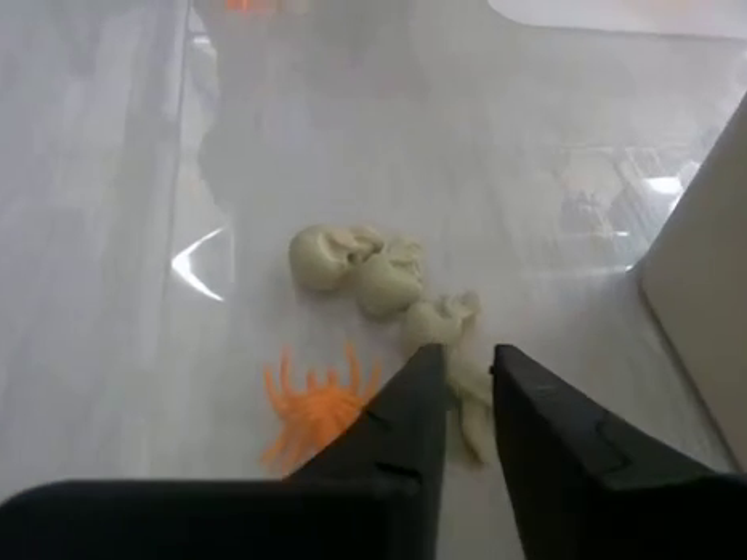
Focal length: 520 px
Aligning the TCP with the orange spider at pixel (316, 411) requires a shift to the left.
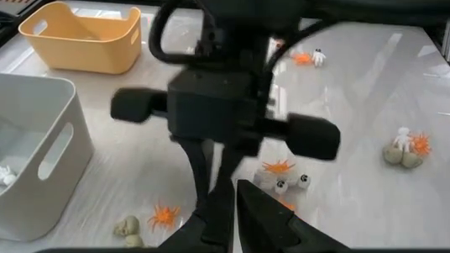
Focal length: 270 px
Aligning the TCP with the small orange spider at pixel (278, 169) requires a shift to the right.
